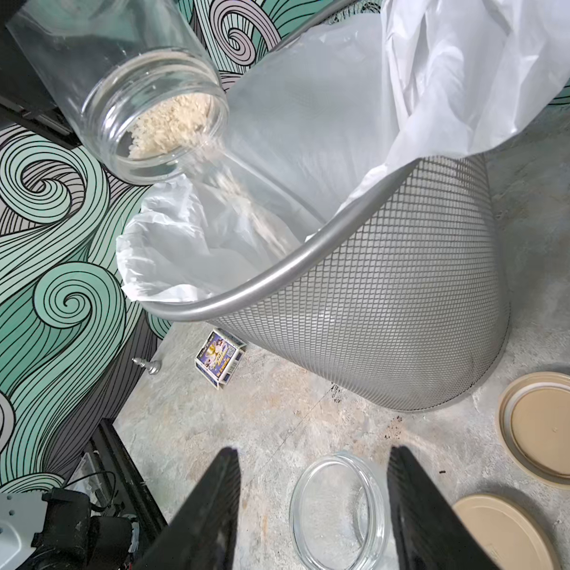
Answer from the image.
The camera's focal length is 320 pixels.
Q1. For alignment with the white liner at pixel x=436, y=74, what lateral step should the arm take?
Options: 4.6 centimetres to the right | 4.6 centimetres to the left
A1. 4.6 centimetres to the right

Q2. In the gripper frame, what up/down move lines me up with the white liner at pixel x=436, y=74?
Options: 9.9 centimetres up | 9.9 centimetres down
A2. 9.9 centimetres up

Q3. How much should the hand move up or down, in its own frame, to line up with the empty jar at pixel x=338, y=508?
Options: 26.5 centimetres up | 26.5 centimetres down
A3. 26.5 centimetres down

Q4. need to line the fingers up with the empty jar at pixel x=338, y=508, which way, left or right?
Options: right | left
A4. right

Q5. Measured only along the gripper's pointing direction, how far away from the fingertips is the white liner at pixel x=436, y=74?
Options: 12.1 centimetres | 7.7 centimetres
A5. 7.7 centimetres

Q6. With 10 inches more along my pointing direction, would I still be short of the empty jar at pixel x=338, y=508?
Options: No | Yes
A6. No

